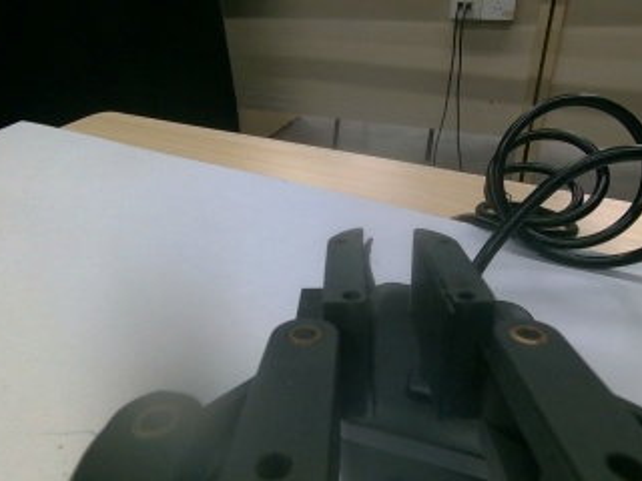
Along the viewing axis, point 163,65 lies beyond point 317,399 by 102.3 cm.
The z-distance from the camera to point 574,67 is 113.4 cm.
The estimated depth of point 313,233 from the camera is 29.4 cm.
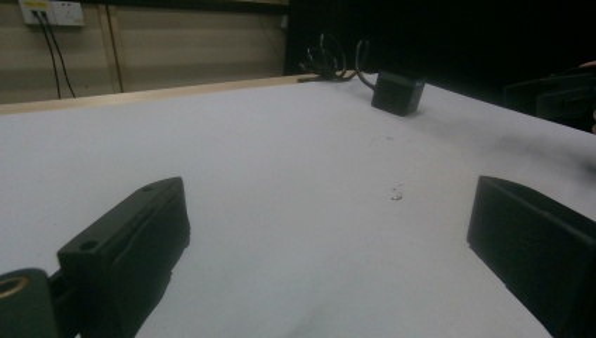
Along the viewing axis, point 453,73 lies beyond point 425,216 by 71.5 cm.
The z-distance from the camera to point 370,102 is 49.0 cm.
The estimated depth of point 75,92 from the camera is 122.2 cm.
